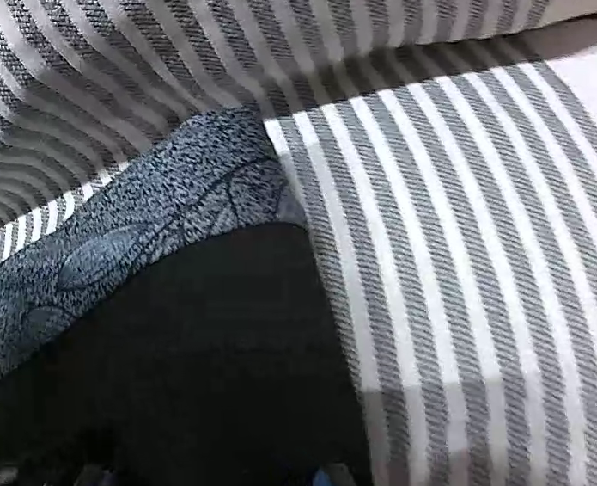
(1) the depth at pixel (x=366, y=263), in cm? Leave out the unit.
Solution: 20.2
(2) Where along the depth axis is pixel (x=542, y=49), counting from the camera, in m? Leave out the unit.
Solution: 0.229
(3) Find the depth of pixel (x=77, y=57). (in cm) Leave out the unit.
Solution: 19.9
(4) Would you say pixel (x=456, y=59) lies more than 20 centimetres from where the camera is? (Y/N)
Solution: Y
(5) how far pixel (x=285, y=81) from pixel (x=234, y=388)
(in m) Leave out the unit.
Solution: 0.145
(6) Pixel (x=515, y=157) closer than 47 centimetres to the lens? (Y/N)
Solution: Y
